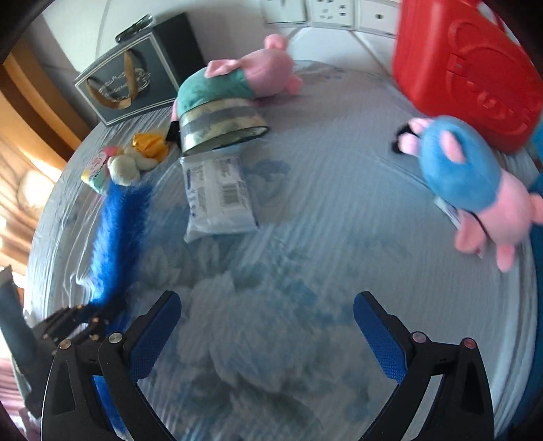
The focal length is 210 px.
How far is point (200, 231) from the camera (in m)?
0.190
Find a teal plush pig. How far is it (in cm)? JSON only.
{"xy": [237, 81], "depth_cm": 20.5}
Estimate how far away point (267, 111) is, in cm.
26.6
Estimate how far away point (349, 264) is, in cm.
17.5
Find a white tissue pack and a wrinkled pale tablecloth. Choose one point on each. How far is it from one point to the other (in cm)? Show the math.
White tissue pack: pixel (217, 196), depth ≈ 19.7 cm
Wrinkled pale tablecloth: pixel (305, 265), depth ≈ 18.1 cm
Gap across the image ≈ 10.4 cm
Depth gap = 19.7 − 18.1 = 1.6 cm
Distance = √(gap across the image² + depth gap²) = √(10.4² + 1.6²) = 10.5 cm
